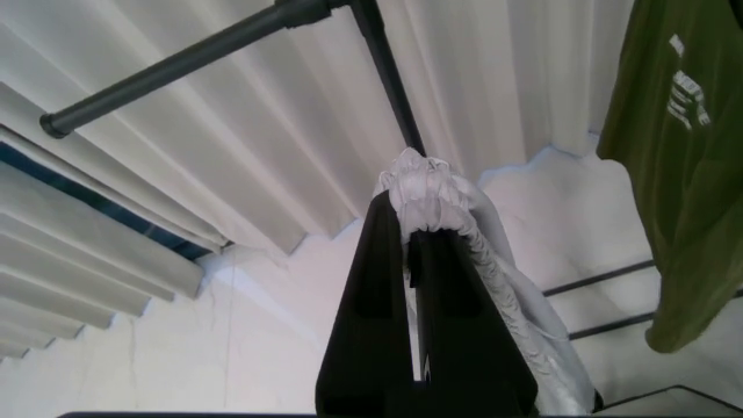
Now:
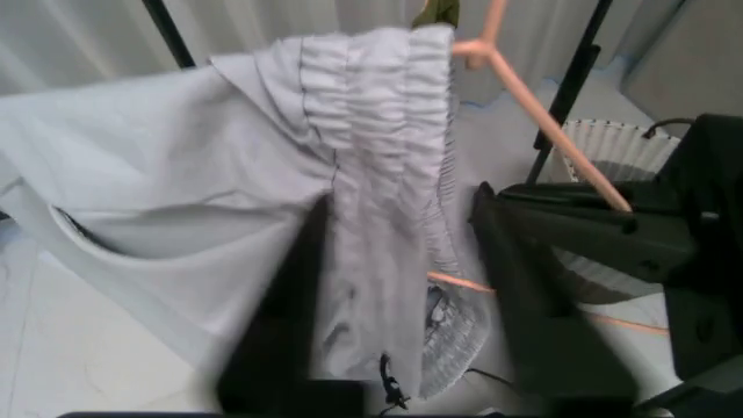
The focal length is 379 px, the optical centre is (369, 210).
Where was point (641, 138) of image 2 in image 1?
out of view
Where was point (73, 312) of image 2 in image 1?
[263, 342]
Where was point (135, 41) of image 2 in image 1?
[312, 96]
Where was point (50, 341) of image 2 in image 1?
[248, 368]
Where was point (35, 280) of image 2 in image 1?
[233, 310]
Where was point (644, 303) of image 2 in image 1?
out of view
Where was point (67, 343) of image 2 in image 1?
[261, 370]
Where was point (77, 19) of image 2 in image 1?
[269, 86]
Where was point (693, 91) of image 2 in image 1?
out of view
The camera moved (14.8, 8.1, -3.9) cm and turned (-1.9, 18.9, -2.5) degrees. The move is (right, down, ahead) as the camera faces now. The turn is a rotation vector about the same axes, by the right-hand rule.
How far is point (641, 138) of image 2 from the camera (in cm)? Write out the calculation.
In image 1: out of view, so can't triangulate
Depth by eye: about 98.7 cm
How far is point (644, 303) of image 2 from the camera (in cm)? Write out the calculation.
In image 1: out of view, so can't triangulate
Depth by eye: about 117.6 cm
